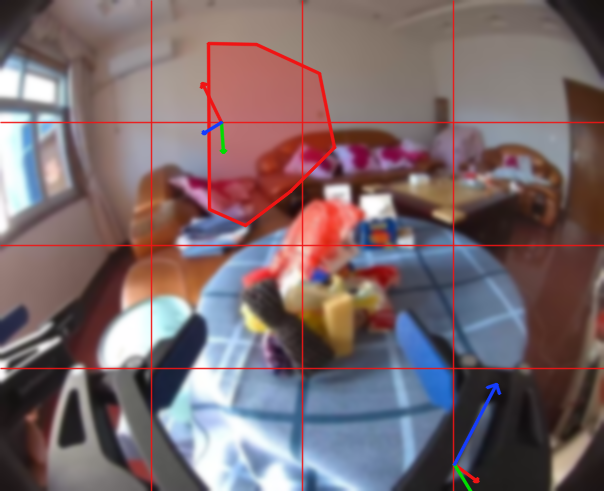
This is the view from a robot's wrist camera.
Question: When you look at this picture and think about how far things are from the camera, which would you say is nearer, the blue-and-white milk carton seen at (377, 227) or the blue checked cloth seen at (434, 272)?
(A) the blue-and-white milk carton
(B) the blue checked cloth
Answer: (B) the blue checked cloth

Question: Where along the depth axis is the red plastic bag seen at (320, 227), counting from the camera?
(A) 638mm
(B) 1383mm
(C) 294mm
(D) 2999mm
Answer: (C) 294mm

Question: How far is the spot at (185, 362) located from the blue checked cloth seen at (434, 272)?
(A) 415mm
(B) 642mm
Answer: (A) 415mm

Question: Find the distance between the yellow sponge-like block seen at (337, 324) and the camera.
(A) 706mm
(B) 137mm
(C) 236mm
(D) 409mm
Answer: (C) 236mm

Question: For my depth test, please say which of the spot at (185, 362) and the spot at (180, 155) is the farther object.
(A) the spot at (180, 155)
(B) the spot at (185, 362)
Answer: (A) the spot at (180, 155)

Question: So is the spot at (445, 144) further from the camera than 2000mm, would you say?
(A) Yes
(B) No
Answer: (A) Yes

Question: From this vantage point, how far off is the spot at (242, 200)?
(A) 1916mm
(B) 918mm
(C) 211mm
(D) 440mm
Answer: (A) 1916mm

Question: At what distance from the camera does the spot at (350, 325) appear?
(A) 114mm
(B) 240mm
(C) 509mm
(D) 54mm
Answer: (B) 240mm

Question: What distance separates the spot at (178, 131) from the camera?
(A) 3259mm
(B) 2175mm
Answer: (B) 2175mm

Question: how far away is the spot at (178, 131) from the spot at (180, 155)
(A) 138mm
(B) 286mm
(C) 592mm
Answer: (B) 286mm

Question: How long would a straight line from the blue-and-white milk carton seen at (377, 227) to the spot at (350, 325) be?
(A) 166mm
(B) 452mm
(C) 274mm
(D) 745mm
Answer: (C) 274mm

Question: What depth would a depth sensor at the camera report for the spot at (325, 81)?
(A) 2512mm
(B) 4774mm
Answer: (A) 2512mm

